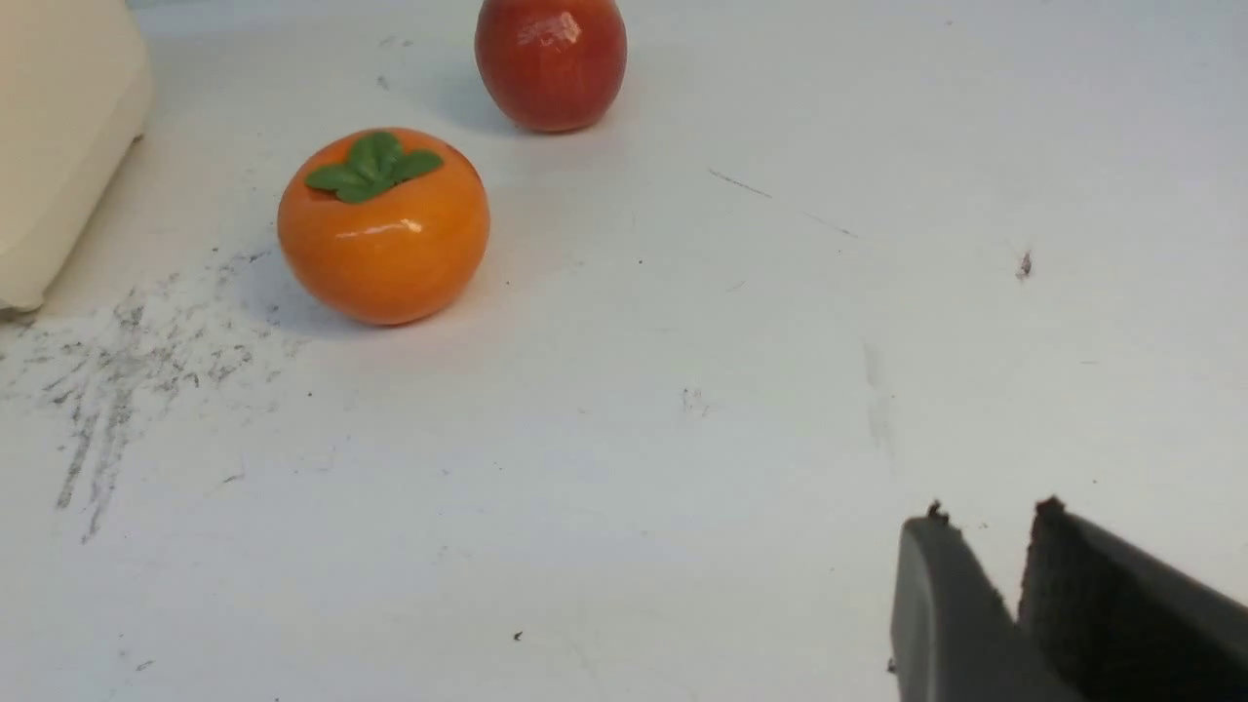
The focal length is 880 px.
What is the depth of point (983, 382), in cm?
31.6
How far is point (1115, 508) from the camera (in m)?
0.27
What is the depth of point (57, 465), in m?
0.33
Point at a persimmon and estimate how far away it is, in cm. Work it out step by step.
Location: (383, 211)
Edge pixels: (293, 177), (476, 268)
Span in the image = √((476 - 293)² + (268 - 177)²) = 204 px
True span ≈ 8.0 cm
Distance from the camera = focal length × true span / span in the image = 880 × 8.0 / 204 = 34.5 cm
